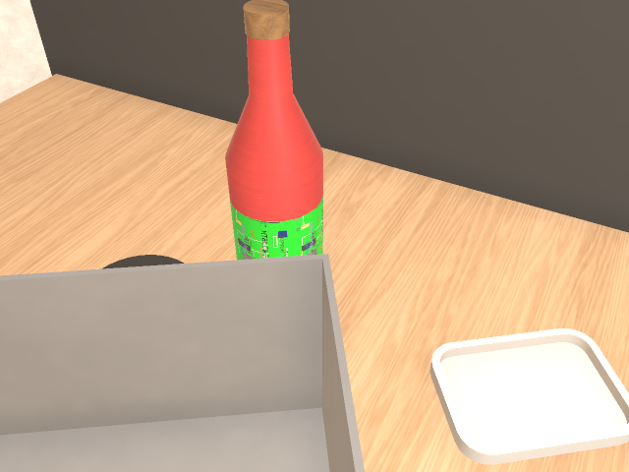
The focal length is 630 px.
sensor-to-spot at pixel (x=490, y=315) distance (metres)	0.61
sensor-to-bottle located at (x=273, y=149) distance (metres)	0.45
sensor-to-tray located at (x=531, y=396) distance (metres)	0.53
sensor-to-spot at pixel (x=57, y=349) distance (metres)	0.45
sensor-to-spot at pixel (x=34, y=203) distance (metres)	0.75
